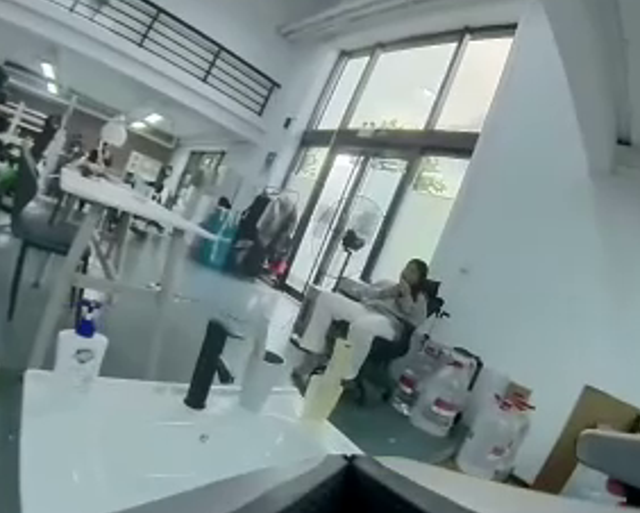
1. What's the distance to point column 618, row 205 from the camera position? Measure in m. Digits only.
2.15
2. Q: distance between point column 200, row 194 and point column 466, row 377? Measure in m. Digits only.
5.26
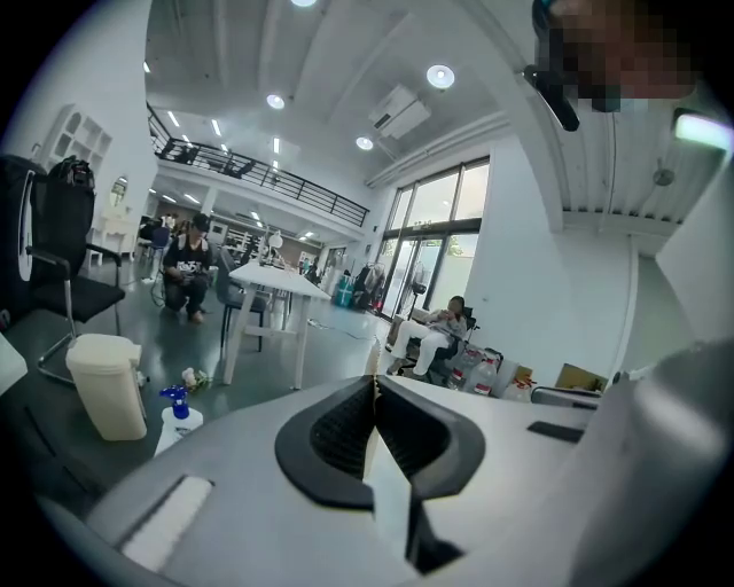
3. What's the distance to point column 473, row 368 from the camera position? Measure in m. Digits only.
1.61
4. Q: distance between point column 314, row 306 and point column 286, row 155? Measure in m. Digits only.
5.02
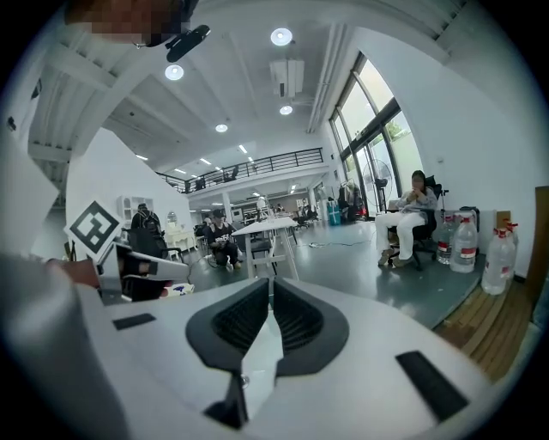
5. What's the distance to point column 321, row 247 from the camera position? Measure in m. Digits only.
2.38
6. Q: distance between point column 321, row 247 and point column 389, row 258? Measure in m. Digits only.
1.25
